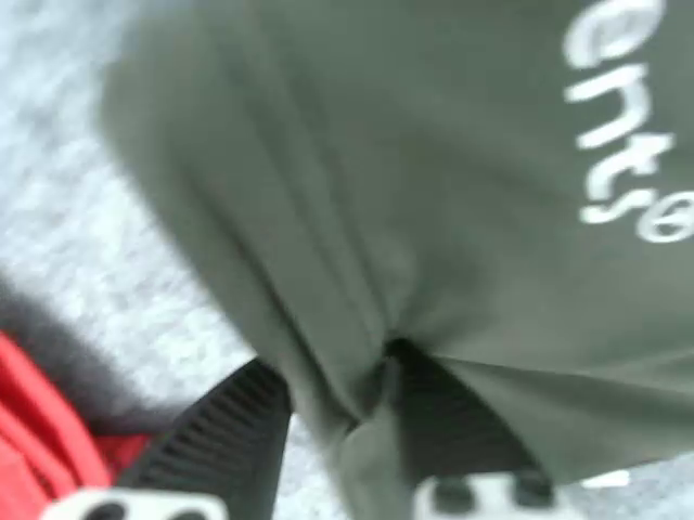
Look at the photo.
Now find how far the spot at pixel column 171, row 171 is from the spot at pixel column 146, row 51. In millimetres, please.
19 millimetres
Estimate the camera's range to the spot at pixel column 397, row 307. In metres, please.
0.108 metres
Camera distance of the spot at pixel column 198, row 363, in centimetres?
11.1 centimetres
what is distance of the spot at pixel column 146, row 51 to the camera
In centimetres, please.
7.3 centimetres
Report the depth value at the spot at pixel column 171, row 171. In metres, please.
0.082 metres
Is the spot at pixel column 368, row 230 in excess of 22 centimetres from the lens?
no
